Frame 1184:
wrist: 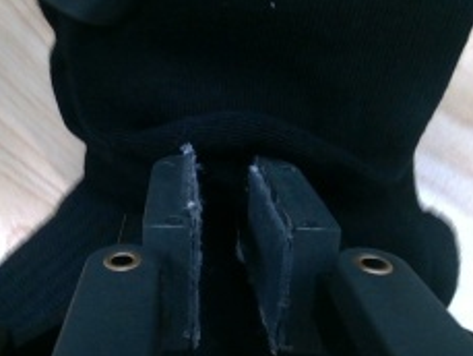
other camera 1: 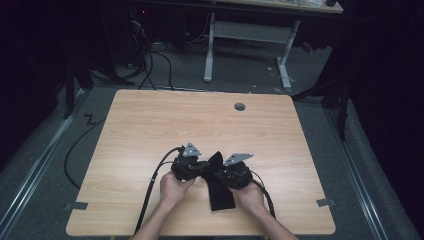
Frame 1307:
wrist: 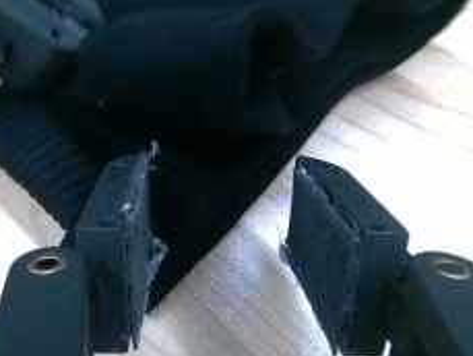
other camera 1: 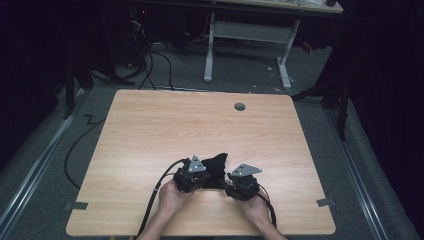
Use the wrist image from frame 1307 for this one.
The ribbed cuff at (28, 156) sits 10 cm from the camera.
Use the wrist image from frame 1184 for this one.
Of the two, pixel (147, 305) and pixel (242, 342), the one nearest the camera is pixel (147, 305).
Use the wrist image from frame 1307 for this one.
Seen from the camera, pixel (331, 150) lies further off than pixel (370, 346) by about 6 cm.
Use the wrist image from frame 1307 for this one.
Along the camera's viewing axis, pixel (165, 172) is 10 cm out.
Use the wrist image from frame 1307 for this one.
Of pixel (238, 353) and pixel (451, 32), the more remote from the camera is pixel (451, 32).
